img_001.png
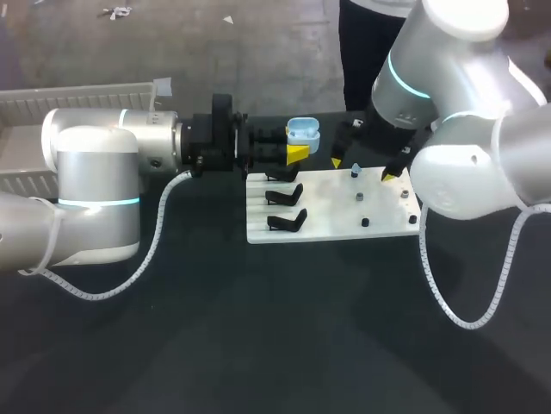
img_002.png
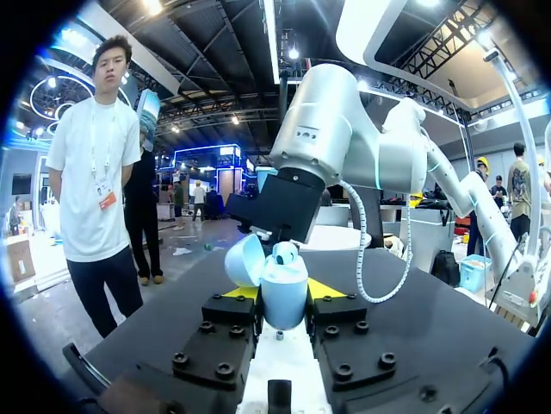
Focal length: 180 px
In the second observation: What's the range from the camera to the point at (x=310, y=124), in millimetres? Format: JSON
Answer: {"result_mm": 189}
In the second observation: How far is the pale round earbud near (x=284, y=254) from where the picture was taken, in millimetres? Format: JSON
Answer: {"result_mm": 100}
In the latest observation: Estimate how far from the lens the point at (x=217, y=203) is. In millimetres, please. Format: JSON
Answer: {"result_mm": 5451}
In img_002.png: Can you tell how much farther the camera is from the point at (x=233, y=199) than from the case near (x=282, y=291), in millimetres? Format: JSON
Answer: {"result_mm": 120}
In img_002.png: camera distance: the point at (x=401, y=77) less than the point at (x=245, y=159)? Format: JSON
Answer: {"result": true}
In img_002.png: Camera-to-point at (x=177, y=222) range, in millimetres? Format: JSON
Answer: {"result_mm": 4442}
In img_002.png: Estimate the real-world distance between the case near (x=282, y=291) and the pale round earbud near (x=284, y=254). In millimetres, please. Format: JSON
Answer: {"result_mm": 21}
